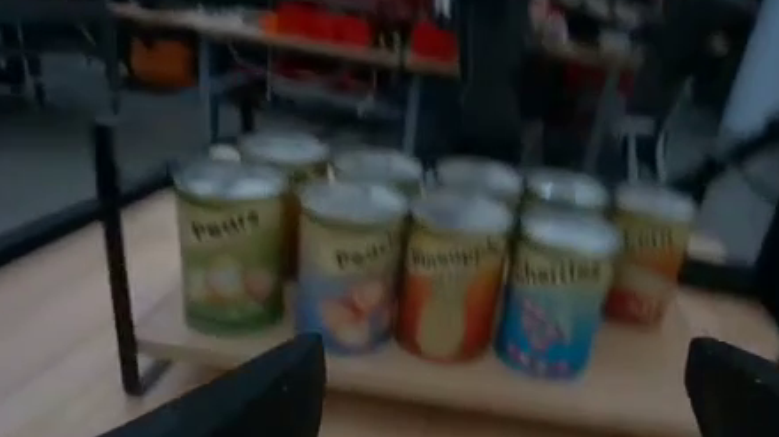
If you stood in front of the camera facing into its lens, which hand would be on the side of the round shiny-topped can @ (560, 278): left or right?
left
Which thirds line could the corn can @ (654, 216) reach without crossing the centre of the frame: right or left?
right
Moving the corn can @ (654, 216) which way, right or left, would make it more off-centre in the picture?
right
